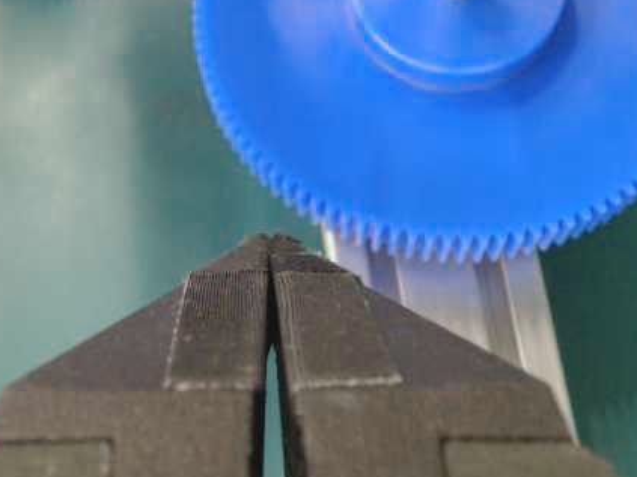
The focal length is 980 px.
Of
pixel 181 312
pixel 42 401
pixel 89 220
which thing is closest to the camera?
pixel 42 401

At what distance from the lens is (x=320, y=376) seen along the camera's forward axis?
99mm

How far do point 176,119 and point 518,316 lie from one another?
0.393ft

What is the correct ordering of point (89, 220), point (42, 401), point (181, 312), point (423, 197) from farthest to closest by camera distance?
1. point (89, 220)
2. point (423, 197)
3. point (181, 312)
4. point (42, 401)

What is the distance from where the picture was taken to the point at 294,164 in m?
0.252

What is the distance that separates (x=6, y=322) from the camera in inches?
11.12

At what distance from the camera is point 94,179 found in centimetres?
29.8

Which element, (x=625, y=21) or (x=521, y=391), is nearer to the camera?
(x=521, y=391)

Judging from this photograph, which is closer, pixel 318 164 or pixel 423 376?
pixel 423 376

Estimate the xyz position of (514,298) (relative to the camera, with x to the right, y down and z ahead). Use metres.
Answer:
(0.053, 0.016, 0.270)

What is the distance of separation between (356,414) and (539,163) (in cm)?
17.4

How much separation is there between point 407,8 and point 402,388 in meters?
0.178

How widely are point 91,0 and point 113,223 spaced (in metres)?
0.079

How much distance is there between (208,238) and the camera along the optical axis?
0.292 m

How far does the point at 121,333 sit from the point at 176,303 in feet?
0.039

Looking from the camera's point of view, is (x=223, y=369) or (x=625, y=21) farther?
(x=625, y=21)

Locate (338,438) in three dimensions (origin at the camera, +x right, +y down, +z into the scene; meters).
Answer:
(0.002, 0.018, 0.088)

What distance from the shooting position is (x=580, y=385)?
0.914 feet

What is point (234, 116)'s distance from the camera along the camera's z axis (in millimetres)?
256

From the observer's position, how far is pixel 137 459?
82 mm

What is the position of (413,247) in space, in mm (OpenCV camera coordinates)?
(24, 2, 250)

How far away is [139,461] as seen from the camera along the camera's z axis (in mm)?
82

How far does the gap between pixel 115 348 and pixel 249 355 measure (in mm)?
15
